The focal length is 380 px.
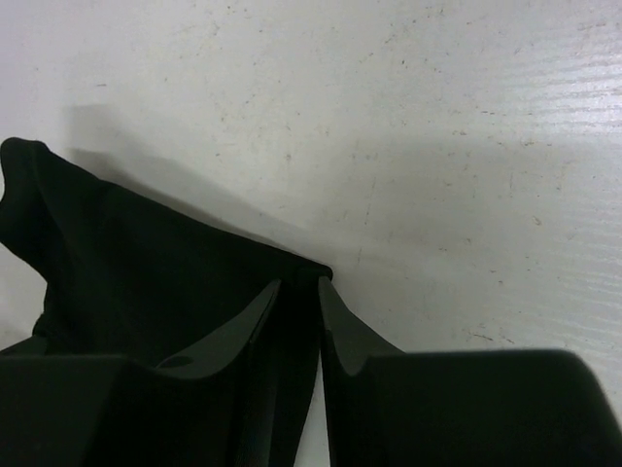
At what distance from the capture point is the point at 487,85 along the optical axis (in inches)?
4.70

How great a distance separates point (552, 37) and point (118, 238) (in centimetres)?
20.4

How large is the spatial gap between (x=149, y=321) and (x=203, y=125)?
0.353 ft

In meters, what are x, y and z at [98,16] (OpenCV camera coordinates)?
(-0.121, -0.125, 0.214)

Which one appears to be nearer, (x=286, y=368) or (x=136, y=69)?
(x=286, y=368)

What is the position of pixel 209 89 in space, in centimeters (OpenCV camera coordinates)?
(-4.9, -7.0, 17.9)

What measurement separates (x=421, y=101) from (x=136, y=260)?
15.9cm

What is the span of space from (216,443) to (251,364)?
0.076ft

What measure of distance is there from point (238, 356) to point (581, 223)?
0.345 feet

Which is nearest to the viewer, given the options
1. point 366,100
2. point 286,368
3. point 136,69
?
point 366,100

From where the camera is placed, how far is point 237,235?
18.2cm

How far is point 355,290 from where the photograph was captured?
0.157 m

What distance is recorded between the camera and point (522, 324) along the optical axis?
0.413 ft

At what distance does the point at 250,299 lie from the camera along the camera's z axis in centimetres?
17.8

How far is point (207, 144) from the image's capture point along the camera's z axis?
0.610 ft

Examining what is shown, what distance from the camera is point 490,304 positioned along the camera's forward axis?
0.130 m

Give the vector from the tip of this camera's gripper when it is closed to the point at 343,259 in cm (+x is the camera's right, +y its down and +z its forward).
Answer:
(1.8, -1.0, 0.8)

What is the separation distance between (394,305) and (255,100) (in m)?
0.105

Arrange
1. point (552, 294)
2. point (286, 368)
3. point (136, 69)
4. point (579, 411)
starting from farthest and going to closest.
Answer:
point (136, 69)
point (286, 368)
point (552, 294)
point (579, 411)

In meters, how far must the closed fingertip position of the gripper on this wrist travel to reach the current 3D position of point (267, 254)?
0.030

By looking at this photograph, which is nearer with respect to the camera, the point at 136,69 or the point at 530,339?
the point at 530,339

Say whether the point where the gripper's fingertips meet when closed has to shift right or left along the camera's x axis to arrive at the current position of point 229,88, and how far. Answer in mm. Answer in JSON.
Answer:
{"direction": "left", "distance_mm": 33}

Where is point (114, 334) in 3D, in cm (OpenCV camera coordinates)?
(-12.3, 6.0, 23.5)

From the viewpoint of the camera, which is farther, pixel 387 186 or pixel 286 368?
pixel 286 368

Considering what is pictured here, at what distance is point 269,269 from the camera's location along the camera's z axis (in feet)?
0.562

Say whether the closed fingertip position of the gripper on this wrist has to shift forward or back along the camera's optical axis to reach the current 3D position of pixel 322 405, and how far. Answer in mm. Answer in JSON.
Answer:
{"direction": "forward", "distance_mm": 27}

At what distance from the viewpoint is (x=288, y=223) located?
0.553 feet
